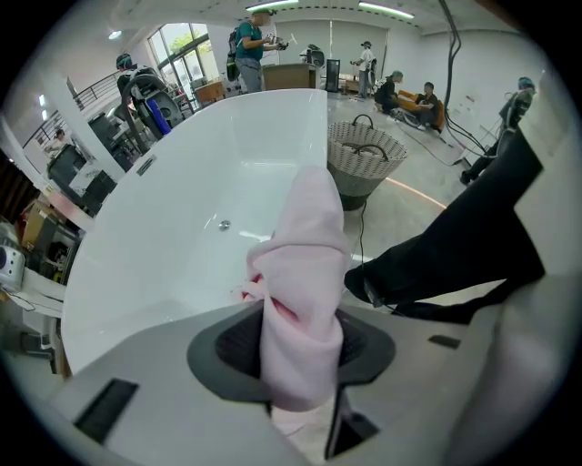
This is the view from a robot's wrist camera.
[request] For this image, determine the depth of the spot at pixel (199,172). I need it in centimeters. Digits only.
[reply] 64.6
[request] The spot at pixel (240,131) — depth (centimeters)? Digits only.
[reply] 80.7
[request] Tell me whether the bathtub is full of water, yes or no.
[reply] No, the bathtub looks empty.
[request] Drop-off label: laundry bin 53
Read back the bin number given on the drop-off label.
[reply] Bin 53
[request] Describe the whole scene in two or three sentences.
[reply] A wide-angle wrist camera looks past a gripper holding a pink cloth toward a white bathtub. A woven basket with dark handles stands on the floor beside the tub. Behind them is a bright indoor space with white walls, large windows, cables, equipment and several people standing or sitting.
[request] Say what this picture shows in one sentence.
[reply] A gripper holds a pink cloth by a white bathtub, with a wicker basket and several people in the room beyond.
